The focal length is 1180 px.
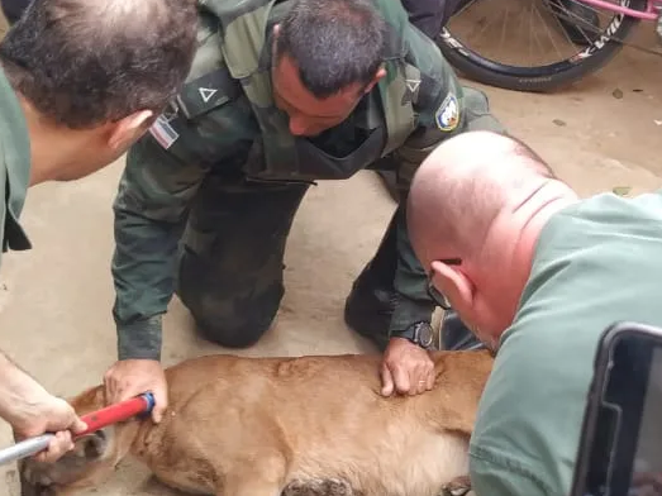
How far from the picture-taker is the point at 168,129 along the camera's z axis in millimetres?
3276

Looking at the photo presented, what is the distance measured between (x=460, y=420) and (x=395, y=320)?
387 mm

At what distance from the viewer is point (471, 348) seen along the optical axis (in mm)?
3891

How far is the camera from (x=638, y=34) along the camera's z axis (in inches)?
225

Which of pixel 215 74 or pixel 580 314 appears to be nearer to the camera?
pixel 580 314

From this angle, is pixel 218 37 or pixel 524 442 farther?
pixel 218 37

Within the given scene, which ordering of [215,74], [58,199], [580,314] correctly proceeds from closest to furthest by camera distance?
[580,314] < [215,74] < [58,199]

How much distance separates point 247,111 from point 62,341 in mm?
1165

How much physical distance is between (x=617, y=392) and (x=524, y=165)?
0.98 meters

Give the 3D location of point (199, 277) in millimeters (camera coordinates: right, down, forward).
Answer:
(-422, 93, 3862)

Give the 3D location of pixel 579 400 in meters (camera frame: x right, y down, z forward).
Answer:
(0.34, 0.21, 1.59)

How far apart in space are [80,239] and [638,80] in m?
2.73

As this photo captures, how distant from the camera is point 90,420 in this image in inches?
124

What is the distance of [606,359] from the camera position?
4.04 ft

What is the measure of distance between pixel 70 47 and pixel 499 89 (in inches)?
134

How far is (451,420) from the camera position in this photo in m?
3.55

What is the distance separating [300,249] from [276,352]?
1.74ft

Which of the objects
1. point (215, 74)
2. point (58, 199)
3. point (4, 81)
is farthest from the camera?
point (58, 199)

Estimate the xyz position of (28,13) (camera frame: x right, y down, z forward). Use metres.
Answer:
(-0.58, -0.46, 2.30)

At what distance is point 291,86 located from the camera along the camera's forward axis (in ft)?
9.88

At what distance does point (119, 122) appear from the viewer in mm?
2284

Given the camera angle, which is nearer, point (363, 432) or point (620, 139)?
point (363, 432)

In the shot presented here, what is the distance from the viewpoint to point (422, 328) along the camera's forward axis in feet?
12.5
